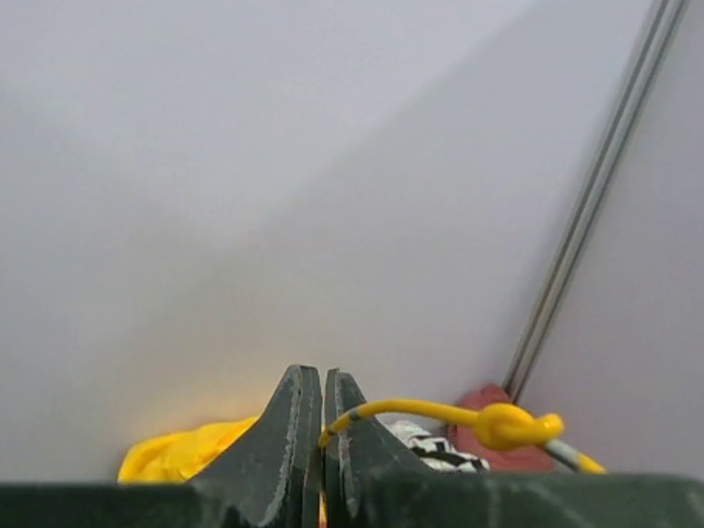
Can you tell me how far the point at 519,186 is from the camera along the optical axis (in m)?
0.886

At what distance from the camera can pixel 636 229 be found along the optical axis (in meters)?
0.882

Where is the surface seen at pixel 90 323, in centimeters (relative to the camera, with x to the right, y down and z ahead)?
(-30.3, 6.9, 68.9)

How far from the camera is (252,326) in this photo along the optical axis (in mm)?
796

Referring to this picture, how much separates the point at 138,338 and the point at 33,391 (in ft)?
0.443

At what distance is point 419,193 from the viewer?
813 mm

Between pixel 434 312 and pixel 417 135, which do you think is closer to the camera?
pixel 417 135

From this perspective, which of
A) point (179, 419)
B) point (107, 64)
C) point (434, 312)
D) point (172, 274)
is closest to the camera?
point (107, 64)

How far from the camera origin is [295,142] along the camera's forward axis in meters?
0.698

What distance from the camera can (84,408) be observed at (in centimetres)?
74.0

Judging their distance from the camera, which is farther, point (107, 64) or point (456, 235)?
point (456, 235)

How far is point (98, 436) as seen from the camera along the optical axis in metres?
0.768

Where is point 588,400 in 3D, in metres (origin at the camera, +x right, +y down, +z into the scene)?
(0.379, 0.219, 0.965)

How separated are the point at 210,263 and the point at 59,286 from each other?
16.9 centimetres

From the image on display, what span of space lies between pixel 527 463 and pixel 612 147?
50.4 centimetres

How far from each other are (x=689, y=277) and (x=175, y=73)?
68.8 cm

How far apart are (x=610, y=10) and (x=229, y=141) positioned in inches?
20.52

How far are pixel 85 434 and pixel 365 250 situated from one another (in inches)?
17.20

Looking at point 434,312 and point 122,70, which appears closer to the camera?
point 122,70

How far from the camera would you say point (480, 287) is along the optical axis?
3.140 ft

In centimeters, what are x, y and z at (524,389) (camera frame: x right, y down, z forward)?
(31.2, 22.9, 109.4)

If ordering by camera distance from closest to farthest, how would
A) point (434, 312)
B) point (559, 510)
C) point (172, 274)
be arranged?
1. point (559, 510)
2. point (172, 274)
3. point (434, 312)

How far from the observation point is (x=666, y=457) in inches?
33.32
